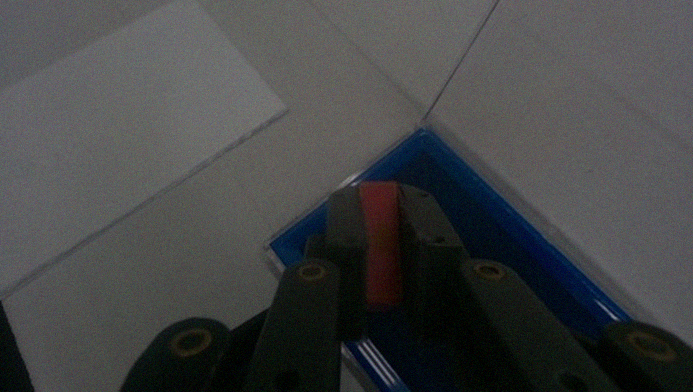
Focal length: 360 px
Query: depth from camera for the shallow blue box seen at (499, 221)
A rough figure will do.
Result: That's 0.14 meters.
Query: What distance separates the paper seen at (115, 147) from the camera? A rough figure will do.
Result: About 0.17 meters from the camera.
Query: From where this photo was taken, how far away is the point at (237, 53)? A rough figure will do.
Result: Its depth is about 0.19 meters.
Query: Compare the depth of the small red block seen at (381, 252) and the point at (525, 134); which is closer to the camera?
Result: The small red block seen at (381, 252) is closer to the camera.
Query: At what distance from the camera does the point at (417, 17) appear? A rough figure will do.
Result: About 0.20 meters.
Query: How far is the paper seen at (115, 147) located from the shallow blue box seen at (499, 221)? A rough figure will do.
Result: Roughly 0.18 meters.
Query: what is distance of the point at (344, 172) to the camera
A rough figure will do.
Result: Around 0.16 meters.
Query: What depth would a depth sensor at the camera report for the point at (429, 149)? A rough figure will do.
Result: Looks like 0.15 meters.
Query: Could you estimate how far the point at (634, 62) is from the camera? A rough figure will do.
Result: 0.18 meters from the camera.
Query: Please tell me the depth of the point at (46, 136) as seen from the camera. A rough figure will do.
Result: Around 0.18 meters.
